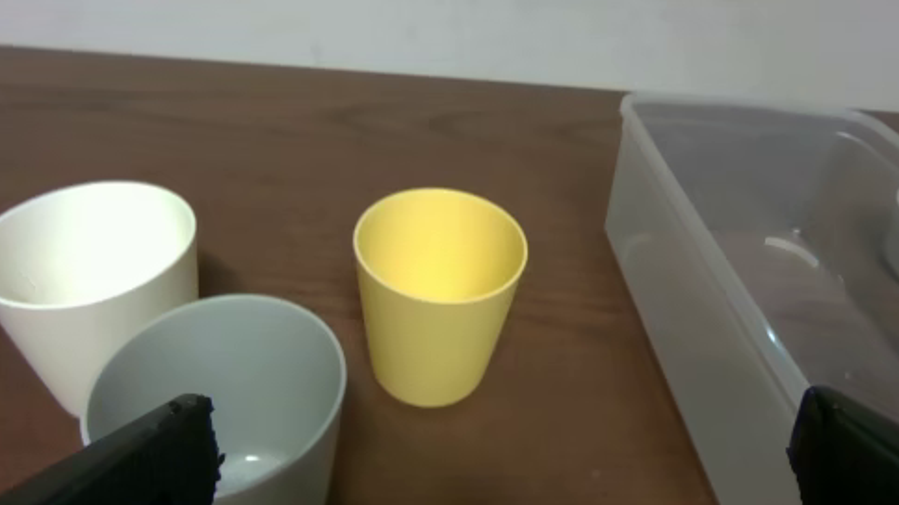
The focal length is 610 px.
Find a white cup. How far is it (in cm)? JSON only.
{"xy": [82, 260], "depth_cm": 26.6}
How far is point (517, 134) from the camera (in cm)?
52.9
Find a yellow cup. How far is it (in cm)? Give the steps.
Position in the image: (437, 236)
Endpoints: (432, 188), (461, 398)
Span in pixels = sqrt((461 - 432)**2 + (398 - 188)**2) = 212 px
Physical span ~ 10.2 cm
Distance = focal length * physical span / span in pixels = 610 * 10.2 / 212 = 29.3 cm
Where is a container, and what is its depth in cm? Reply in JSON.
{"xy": [755, 199], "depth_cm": 42.8}
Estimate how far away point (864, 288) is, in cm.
39.0
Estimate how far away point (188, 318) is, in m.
0.213
